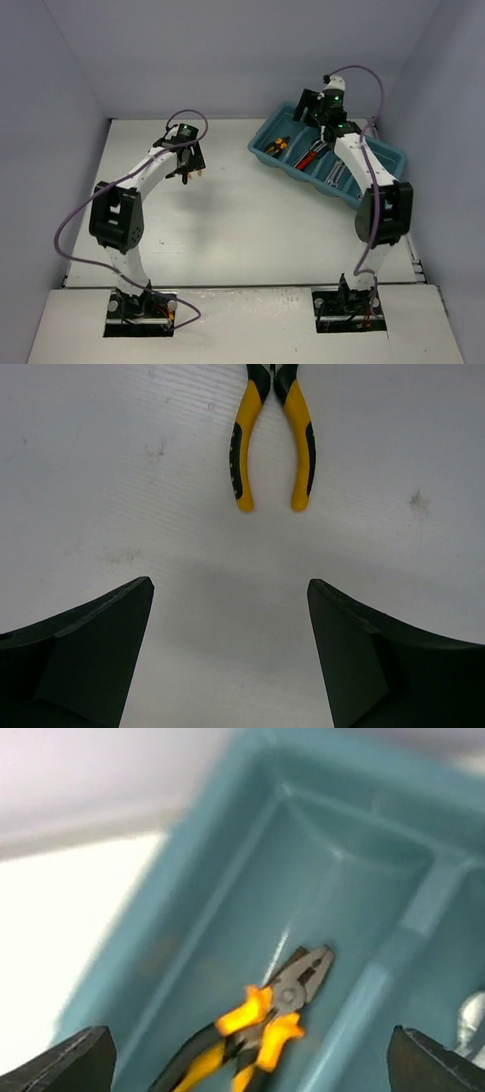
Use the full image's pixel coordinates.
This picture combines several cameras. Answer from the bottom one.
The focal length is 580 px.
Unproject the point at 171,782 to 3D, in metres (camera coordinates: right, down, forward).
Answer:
(-0.052, -0.093, 0.440)

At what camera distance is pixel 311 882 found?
39.5 cm

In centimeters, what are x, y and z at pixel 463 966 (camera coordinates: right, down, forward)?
(13.0, 3.3, 33.7)

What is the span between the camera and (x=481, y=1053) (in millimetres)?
303

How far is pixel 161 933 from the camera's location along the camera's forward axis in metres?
0.34

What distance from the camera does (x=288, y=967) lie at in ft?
1.21

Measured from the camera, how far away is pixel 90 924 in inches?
18.09

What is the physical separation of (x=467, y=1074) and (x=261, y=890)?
0.933 feet

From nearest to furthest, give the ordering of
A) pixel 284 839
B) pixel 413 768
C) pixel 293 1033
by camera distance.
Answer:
1. pixel 413 768
2. pixel 293 1033
3. pixel 284 839

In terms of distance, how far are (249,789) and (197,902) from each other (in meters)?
0.07

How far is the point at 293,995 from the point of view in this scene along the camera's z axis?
14.21 inches

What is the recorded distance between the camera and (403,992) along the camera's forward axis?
0.31 metres

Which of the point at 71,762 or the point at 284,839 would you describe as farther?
the point at 71,762

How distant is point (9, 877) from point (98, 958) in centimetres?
21.5

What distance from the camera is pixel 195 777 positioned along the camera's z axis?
432 millimetres

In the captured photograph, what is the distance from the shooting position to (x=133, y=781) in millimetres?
439

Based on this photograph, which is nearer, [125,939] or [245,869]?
[125,939]

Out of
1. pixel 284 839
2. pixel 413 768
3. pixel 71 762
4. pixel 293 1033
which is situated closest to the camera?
pixel 413 768

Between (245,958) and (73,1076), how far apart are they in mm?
265

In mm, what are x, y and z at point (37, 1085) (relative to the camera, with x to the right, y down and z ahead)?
(-36, 31, 100)

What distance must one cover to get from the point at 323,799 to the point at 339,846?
46 millimetres

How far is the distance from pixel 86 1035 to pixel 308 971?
9.76 inches

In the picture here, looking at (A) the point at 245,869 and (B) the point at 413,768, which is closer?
(B) the point at 413,768
